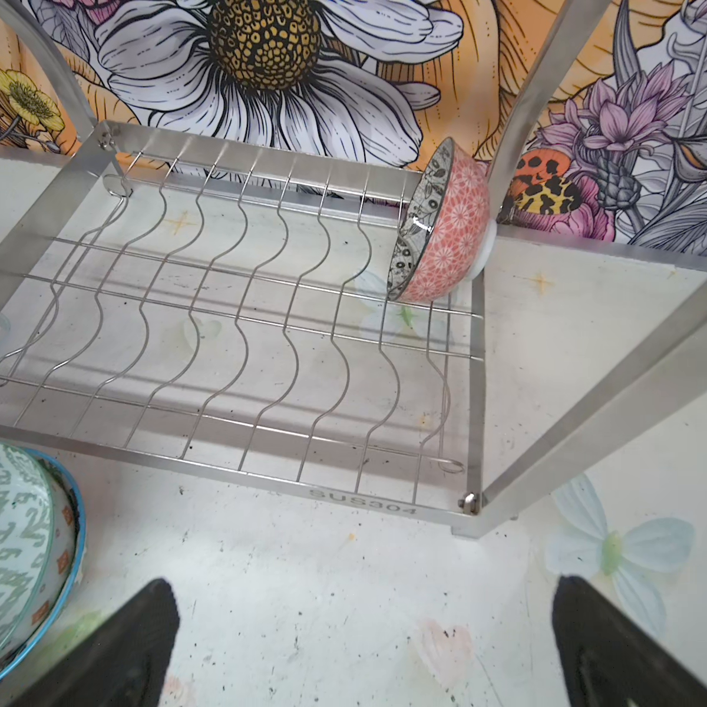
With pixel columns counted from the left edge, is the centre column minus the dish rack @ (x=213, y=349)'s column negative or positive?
positive
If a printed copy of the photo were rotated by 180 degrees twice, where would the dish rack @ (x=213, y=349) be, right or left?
left
